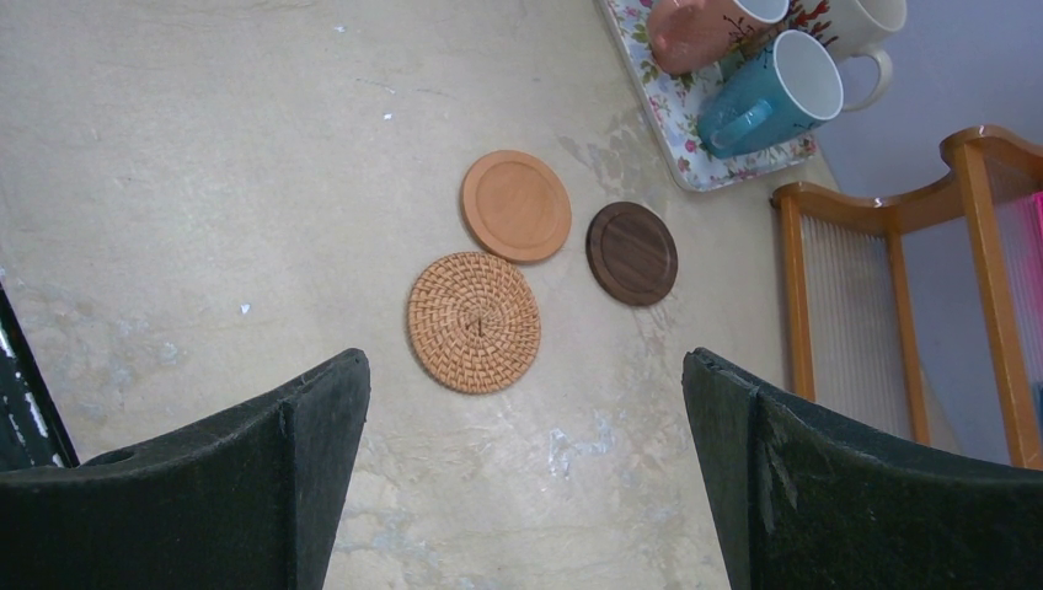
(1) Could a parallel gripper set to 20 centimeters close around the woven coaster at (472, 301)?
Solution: Yes
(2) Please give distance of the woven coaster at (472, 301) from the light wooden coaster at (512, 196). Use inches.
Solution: My estimate is 3.5 inches.
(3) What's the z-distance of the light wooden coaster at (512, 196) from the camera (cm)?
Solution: That's 40.4 centimeters.
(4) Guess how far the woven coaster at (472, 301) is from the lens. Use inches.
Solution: The camera is 14.7 inches from the woven coaster at (472, 301).
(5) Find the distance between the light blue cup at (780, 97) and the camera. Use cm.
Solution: The depth is 41.9 centimeters.
